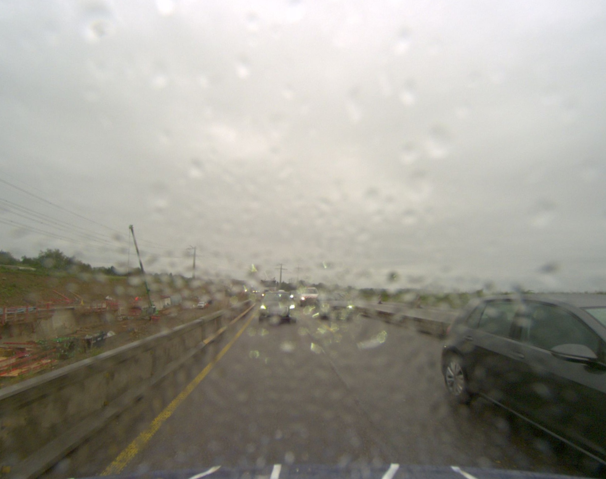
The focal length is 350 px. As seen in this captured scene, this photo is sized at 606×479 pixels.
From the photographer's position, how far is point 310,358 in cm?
815

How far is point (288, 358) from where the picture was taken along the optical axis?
8212 mm

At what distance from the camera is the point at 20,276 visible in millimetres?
54066

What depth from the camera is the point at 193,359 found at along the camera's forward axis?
743cm

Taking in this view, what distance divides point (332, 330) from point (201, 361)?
6.99m

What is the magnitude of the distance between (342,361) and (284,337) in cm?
423

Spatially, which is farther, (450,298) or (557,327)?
(450,298)

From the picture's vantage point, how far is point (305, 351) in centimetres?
912

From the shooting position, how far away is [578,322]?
353cm

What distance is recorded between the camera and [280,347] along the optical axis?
969cm

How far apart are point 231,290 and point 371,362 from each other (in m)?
12.0

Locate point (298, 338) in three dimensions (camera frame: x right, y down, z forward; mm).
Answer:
(-196, 3413, 11754)

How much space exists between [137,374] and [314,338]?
738 centimetres

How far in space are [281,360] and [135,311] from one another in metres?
68.8

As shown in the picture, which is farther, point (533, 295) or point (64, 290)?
point (64, 290)

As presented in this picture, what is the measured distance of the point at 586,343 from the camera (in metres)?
3.94

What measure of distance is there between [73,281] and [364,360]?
252 ft

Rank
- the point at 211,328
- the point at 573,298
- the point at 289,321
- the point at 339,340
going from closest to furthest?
the point at 211,328, the point at 339,340, the point at 289,321, the point at 573,298

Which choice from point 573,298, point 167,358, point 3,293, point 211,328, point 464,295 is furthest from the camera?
point 3,293

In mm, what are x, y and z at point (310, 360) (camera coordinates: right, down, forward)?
(161, 2846, 7905)

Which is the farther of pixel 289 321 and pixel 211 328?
pixel 289 321

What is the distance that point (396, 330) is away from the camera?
13777 millimetres

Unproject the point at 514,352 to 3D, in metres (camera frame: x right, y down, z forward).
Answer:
(2.39, 1.29, 3.98)
